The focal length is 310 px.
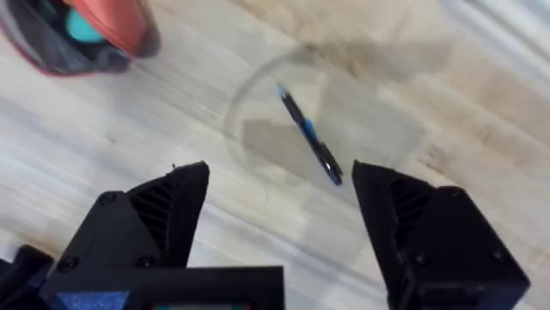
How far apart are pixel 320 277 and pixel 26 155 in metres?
0.409

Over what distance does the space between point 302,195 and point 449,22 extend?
0.254m

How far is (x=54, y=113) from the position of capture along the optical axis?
376mm

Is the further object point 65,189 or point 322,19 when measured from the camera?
point 65,189

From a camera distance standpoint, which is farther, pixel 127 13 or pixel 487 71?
pixel 487 71

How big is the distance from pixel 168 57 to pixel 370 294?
399 mm

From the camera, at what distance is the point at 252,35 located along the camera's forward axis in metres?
0.347

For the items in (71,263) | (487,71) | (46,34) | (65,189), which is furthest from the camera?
(65,189)

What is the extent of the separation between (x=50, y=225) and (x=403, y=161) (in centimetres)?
46.3

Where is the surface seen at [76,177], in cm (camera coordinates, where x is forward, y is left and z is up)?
(39.8, 25.6, -3.4)

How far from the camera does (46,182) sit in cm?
40.1

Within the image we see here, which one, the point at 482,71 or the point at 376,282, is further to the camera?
the point at 376,282

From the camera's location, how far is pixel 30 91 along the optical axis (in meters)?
0.370

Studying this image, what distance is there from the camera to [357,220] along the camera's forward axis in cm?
40.0

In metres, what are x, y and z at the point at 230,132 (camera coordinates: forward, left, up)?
(0.375, 0.058, 0.022)

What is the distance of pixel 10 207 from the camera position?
0.412 meters

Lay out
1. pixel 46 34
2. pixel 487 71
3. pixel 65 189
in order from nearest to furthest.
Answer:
pixel 46 34
pixel 487 71
pixel 65 189

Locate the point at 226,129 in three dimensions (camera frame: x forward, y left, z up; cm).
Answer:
(37.5, 6.3, 2.5)

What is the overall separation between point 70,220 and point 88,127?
13.3cm

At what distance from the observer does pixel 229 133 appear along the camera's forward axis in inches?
14.80

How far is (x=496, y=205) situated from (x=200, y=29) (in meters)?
0.410

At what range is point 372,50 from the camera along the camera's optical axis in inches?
13.65

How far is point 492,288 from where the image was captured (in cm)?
9.8
